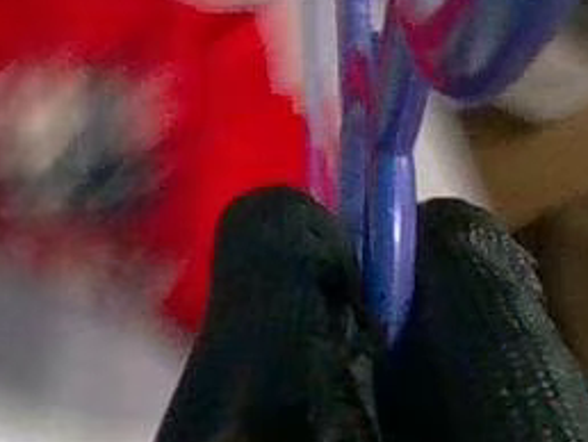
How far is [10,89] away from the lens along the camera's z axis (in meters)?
0.32

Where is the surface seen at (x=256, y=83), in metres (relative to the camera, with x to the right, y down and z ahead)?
(-0.018, -0.065, 0.430)

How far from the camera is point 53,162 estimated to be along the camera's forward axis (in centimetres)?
33.3

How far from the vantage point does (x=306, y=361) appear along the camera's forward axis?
6.6cm

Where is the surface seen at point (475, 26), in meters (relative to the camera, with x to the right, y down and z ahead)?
(0.011, -0.012, 0.056)

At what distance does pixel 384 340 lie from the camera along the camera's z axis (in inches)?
2.92

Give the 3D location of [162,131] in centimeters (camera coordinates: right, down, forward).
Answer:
(-5.0, -3.4, 34.6)

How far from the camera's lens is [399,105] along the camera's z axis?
0.08 meters

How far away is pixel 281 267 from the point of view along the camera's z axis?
0.250 ft

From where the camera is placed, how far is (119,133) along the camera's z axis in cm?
33.8

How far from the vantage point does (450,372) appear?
0.07 metres

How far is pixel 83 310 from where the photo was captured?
392mm
